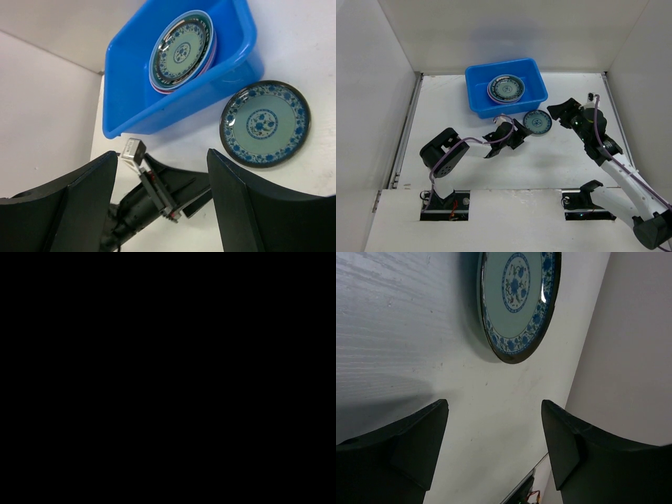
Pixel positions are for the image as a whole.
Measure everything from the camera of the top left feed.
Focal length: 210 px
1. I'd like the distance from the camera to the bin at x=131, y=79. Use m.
0.609 metres.
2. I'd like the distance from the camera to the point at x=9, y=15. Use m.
0.650 metres.
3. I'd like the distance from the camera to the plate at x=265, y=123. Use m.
0.349 metres.
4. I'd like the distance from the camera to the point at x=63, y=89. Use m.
0.851 metres.
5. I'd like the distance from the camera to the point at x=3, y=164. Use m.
0.678 metres.
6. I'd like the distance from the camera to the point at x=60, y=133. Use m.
0.823 metres.
